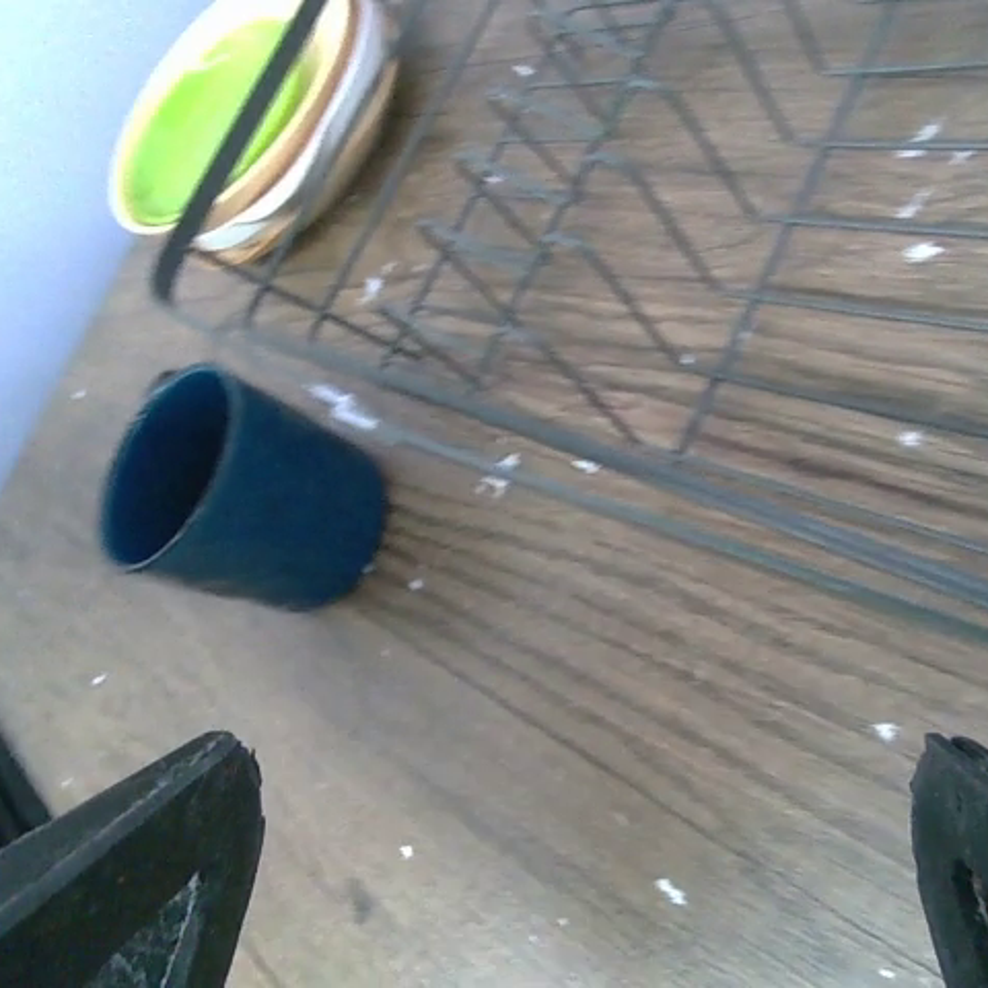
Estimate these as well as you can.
> Starting from the middle of the photo, should the arm slide left or right to touch the bowl at <188, 103>?
left
> With x increasing rightward, is the step dx from the image centre to the bowl at <188, 103> positive?
no
